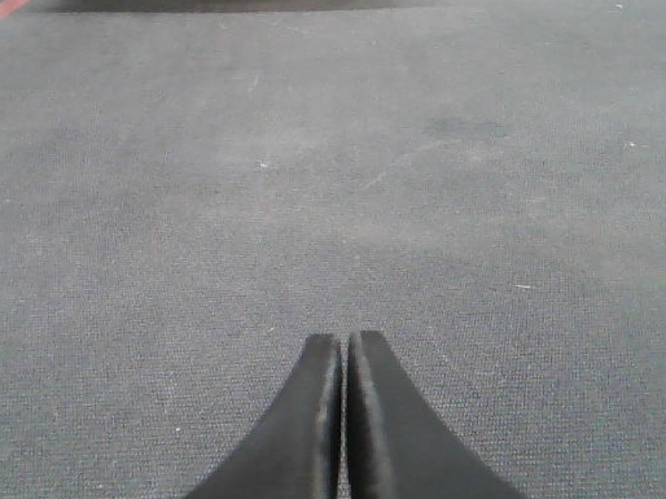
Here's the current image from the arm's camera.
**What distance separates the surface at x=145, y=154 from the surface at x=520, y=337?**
roughly 321 mm

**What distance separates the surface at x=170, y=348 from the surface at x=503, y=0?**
roughly 718 mm

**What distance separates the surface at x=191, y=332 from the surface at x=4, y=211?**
roughly 191 mm

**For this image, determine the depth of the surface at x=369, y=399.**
roughly 92 mm

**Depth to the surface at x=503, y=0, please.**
roughly 846 mm

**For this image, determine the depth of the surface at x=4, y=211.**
roughly 436 mm

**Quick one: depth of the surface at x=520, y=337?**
roughly 324 mm

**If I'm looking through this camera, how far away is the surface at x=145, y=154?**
roughly 501 mm

